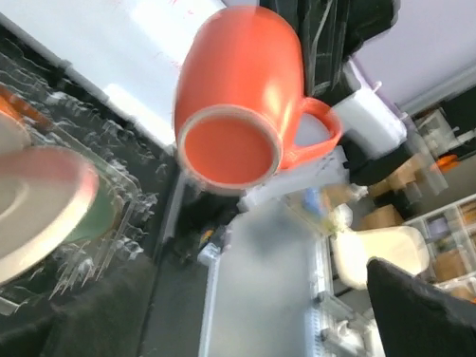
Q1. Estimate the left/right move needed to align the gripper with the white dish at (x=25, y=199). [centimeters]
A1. 23.5 cm left

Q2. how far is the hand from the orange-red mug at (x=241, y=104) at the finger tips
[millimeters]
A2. about 81 mm

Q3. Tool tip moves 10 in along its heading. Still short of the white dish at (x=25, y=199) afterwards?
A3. nope

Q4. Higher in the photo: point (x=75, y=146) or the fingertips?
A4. point (x=75, y=146)

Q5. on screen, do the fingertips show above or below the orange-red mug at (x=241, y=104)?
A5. below

